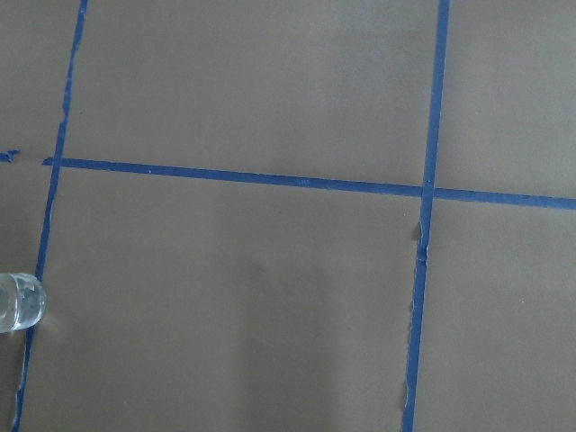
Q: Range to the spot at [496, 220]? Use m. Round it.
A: 0.39 m.
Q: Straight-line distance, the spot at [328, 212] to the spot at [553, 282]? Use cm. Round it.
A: 22 cm.
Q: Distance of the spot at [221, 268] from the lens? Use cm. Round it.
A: 43 cm.
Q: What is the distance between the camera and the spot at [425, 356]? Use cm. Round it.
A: 39 cm.
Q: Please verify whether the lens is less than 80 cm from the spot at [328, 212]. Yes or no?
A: Yes.
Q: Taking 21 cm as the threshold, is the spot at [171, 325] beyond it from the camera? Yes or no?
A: Yes.
